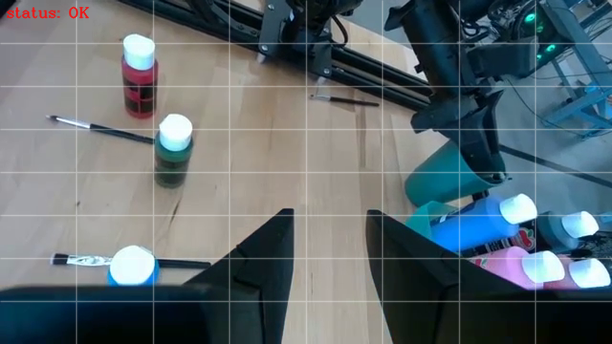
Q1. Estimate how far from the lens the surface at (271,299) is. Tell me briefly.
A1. Roughly 6.7 centimeters.

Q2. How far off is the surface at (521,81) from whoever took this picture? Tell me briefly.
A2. 303.1 centimeters, roughly.

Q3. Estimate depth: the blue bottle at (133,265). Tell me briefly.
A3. Looks like 20.9 centimeters.

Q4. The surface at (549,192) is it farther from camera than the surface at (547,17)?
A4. no

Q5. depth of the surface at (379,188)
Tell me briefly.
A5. Estimated at 47.2 centimeters.

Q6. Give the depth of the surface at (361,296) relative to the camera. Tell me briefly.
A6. Estimated at 37.8 centimeters.

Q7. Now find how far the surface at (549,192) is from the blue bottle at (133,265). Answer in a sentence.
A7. The distance is about 287.9 centimeters.

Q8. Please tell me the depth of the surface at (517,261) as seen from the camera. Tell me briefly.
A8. About 31.2 centimeters from the camera.

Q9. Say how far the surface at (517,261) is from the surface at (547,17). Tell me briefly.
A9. roughly 353.4 centimeters

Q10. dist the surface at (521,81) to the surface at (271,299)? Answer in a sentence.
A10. They're about 376.6 centimeters apart.

